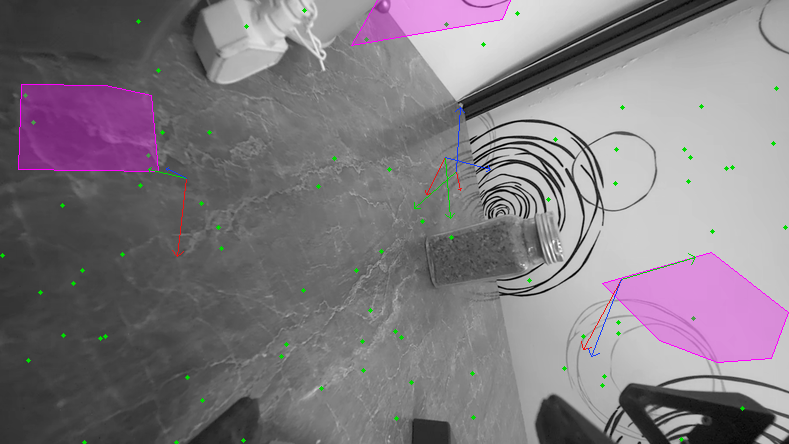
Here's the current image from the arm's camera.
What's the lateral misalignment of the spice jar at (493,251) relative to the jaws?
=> 3.3 inches right
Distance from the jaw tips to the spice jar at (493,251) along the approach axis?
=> Around 6.4 inches
